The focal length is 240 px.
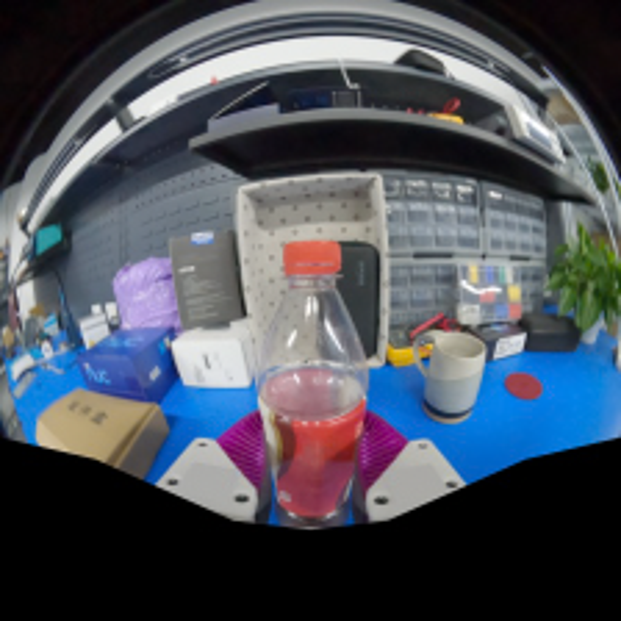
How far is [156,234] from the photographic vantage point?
653 mm

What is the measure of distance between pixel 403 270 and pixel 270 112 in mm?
411

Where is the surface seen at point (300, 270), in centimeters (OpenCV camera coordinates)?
(-0.4, -1.5, 9.2)

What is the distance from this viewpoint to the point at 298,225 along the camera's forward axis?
45.1 cm

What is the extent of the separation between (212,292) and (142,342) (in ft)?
0.575

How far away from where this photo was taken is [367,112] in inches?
10.73

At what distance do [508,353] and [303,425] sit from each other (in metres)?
0.516

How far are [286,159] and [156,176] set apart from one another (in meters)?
0.476

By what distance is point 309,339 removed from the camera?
92mm

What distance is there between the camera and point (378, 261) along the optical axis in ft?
1.287

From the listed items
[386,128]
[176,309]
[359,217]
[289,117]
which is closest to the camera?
[289,117]

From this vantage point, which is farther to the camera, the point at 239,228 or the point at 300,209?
the point at 300,209

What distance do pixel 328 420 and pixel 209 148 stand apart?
45.1 centimetres

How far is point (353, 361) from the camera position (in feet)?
0.311

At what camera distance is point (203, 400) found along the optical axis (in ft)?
1.225

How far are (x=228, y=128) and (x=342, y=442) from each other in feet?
1.425

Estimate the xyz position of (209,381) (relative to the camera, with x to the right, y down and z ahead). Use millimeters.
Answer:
(-192, 135, 411)

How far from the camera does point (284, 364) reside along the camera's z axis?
9.2 cm

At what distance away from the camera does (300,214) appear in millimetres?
445

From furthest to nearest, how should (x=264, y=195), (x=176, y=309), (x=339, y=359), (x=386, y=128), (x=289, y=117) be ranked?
(x=176, y=309)
(x=264, y=195)
(x=386, y=128)
(x=289, y=117)
(x=339, y=359)

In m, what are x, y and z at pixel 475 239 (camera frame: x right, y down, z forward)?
(0.370, -0.157, 0.439)

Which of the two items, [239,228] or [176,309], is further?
[176,309]

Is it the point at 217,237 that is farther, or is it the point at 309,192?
the point at 217,237
